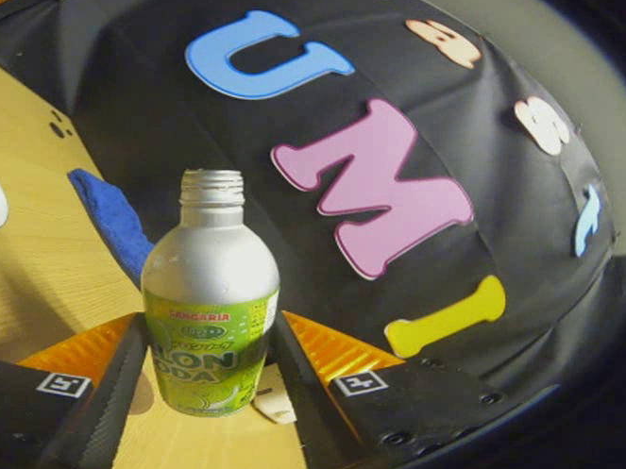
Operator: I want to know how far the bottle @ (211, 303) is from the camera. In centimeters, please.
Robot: 10.8
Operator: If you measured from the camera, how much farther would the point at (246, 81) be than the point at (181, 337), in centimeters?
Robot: 48.9
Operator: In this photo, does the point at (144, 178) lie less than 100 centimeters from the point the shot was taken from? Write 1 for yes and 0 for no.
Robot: 1
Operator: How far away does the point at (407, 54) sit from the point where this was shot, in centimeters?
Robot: 68.3
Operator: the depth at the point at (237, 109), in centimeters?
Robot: 60.3
